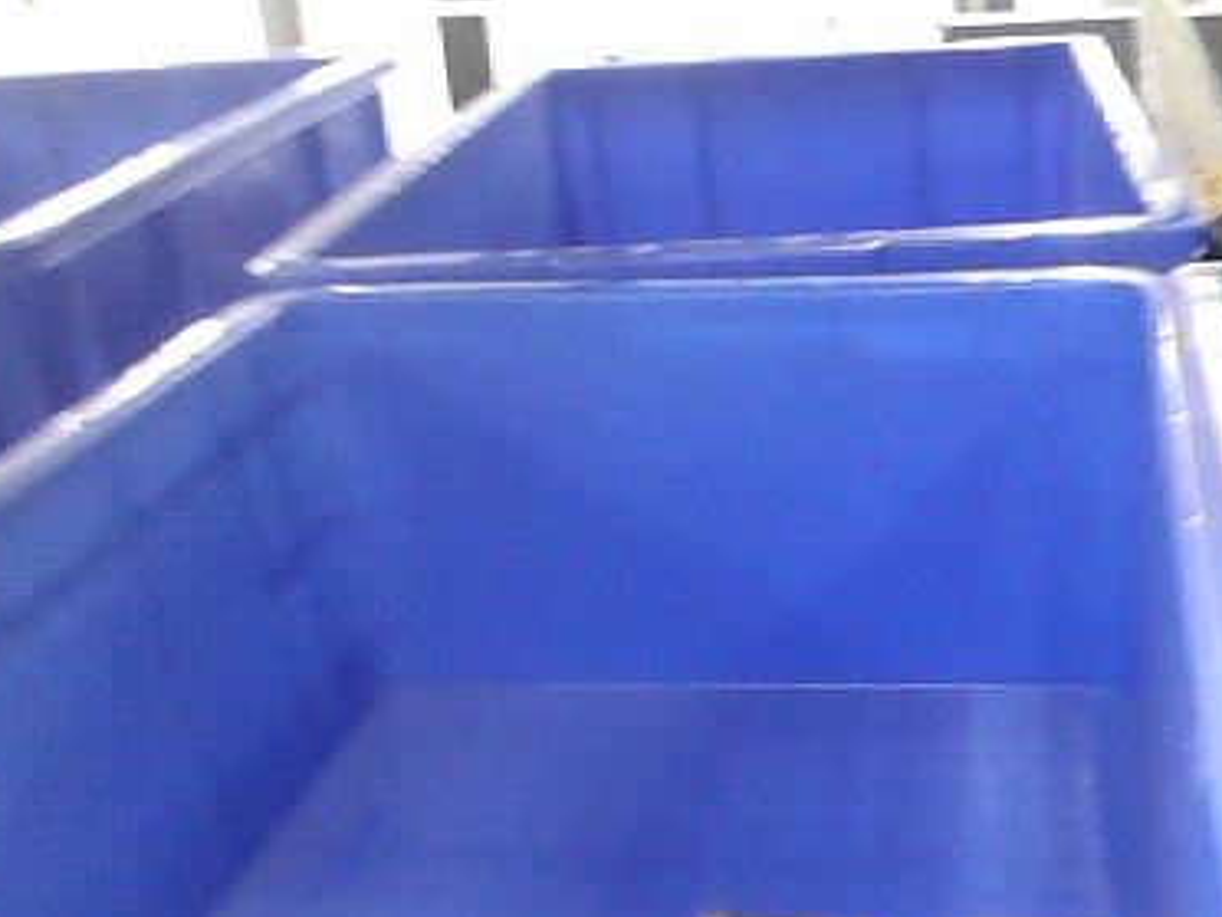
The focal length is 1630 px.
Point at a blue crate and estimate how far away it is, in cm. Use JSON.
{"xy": [947, 159], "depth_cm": 101.4}
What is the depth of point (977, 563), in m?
0.60
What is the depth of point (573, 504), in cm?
60.1
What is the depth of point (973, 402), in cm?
56.9
